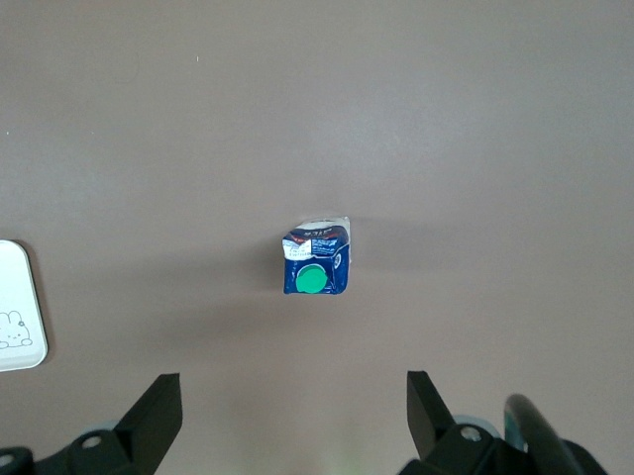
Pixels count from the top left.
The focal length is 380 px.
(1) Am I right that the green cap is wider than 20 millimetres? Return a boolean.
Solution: true
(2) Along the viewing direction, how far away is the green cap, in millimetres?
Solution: 424
